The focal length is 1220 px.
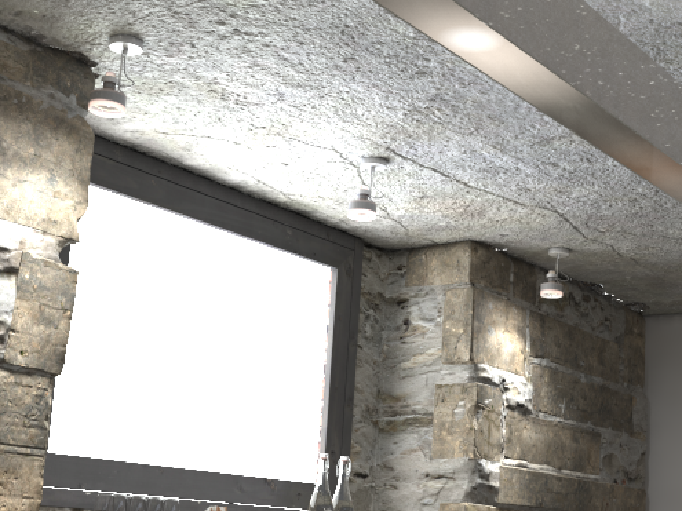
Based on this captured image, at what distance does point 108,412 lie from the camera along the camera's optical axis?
3273 mm

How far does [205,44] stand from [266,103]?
0.34 meters

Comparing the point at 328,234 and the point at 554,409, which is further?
the point at 554,409

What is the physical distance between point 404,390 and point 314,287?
48 cm

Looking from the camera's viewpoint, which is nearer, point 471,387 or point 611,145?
point 611,145

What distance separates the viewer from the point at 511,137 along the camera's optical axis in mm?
3073

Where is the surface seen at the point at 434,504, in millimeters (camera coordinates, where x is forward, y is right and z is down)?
(3944, 304, 814)

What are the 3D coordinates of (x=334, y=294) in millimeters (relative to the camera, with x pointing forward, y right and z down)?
(4021, -21, 127)

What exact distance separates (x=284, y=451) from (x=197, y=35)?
5.19 feet

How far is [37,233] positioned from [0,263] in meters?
0.12

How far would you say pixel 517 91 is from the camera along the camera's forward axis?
1.39m

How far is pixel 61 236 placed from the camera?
2727 mm

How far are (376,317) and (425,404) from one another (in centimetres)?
35

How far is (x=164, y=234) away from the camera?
350cm

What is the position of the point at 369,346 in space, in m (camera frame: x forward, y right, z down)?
(4.15, 0.10, 0.31)

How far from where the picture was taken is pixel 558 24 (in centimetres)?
135

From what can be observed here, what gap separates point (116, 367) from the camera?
10.9 ft

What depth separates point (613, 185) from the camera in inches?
133

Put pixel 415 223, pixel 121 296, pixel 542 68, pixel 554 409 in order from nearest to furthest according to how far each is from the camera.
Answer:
pixel 542 68, pixel 121 296, pixel 415 223, pixel 554 409

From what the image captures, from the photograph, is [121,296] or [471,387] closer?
[121,296]

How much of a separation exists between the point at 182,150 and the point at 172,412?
72 cm

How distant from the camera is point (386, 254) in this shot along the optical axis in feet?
14.0

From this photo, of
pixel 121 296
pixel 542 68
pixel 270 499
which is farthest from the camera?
pixel 270 499
